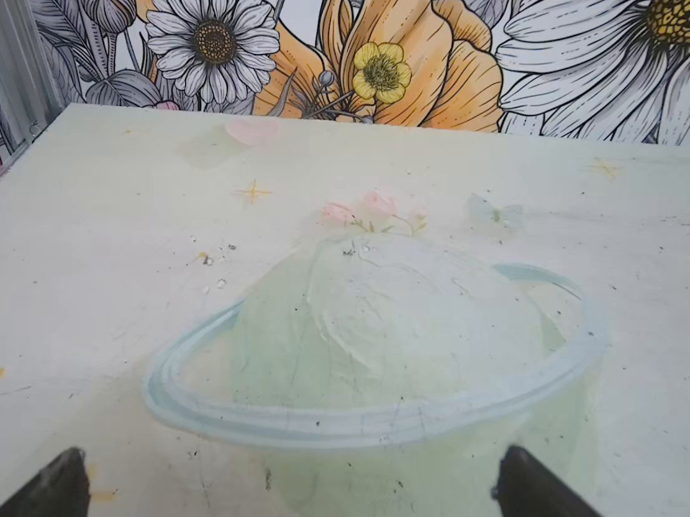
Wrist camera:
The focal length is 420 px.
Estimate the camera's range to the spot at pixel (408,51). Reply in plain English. Approximately 409 mm.
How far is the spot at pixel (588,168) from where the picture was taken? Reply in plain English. Somewhere near 417 mm.
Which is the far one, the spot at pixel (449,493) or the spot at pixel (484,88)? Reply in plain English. I think the spot at pixel (484,88).
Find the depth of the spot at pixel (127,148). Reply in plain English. Its depth is about 348 mm.
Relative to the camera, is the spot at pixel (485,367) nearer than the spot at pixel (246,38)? Yes
